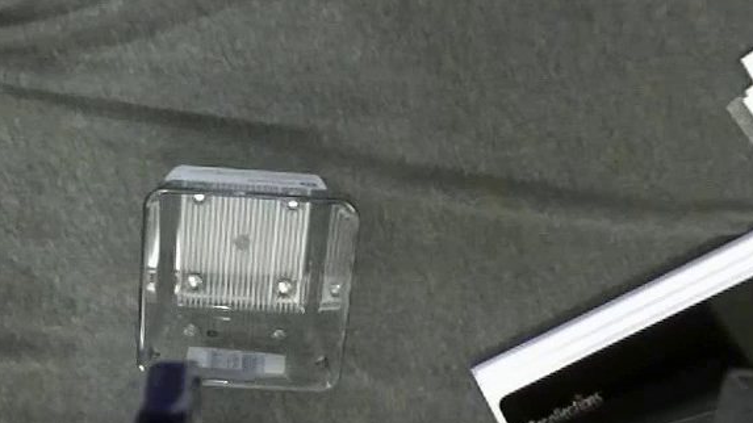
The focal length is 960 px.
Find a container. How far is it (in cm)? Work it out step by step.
Pixel: (251, 280)
Endpoints: (238, 388), (254, 170)
Apparent size = √((254 - 238)² + (388 - 170)²) = 219 px
Physical size ≈ 12.7 cm
Depth = focal length × physical size / apparent size = 960 × 12.7 / 219 = 55.7 cm
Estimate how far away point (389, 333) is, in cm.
56.1
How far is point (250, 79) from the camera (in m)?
0.497
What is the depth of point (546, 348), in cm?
56.4
